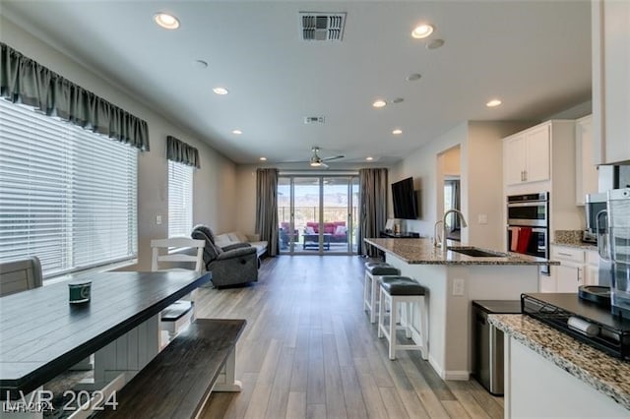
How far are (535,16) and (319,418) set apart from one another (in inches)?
124

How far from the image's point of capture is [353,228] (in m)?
8.66

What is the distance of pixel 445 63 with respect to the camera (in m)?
2.77

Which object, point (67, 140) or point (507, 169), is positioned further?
point (507, 169)

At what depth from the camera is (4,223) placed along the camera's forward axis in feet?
7.21

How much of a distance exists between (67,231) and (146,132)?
1600 mm

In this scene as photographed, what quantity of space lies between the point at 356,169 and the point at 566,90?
555cm

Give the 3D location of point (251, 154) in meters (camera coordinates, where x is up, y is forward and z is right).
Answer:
(1.37, 7.30, -1.59)

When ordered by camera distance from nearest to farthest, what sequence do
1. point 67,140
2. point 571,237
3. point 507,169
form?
1. point 67,140
2. point 571,237
3. point 507,169

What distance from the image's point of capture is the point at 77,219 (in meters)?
2.91

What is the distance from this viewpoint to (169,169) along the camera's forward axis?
4707mm

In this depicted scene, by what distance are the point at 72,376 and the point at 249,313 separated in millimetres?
1802

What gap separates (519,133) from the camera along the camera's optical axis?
4184mm

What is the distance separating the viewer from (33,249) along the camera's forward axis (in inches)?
96.6

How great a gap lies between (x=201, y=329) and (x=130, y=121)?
9.11 feet

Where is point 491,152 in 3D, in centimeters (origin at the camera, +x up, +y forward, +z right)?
(88, 454, 276)

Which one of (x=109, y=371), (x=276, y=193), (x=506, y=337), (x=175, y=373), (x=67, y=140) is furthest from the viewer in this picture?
(x=276, y=193)

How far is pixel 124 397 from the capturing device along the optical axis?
1299 millimetres

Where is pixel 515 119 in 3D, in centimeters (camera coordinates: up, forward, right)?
(139, 450, 310)

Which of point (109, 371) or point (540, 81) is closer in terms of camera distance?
point (109, 371)

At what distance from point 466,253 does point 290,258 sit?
18.3 ft

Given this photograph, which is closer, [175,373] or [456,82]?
[175,373]

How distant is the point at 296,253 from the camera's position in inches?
340
